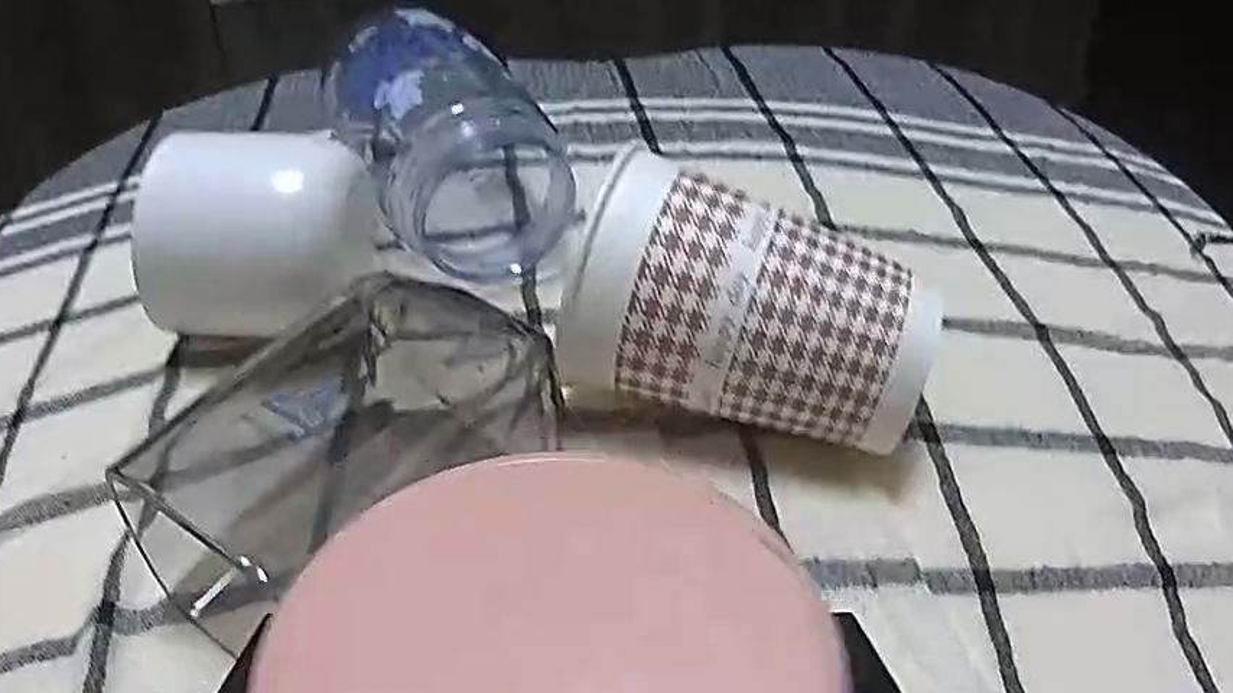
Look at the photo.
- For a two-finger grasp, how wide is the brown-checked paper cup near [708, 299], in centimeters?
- approx. 5.6cm
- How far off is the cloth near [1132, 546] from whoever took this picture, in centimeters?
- approx. 21.4cm
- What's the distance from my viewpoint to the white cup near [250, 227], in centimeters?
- approx. 24.9cm
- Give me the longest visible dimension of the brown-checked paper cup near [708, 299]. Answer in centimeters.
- approx. 9.4cm
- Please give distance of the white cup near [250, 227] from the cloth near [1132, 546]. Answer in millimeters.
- approx. 274mm
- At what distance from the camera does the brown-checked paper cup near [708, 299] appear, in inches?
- approx. 8.5in
